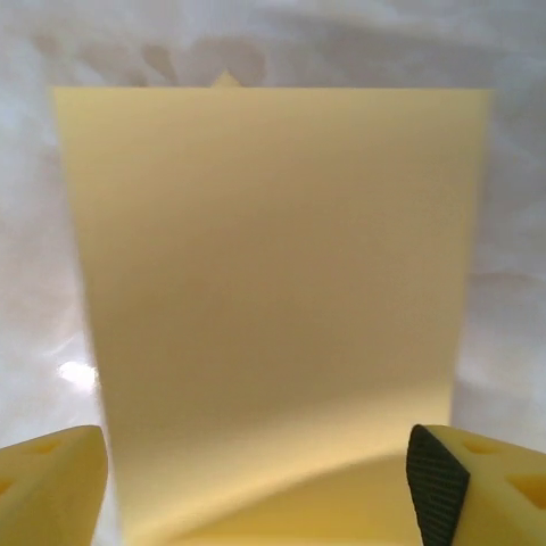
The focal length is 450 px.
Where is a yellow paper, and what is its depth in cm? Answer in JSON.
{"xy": [274, 236], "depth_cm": 14.5}
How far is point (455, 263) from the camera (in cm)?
14.3
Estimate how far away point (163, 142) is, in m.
0.14
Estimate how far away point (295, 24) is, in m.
0.14
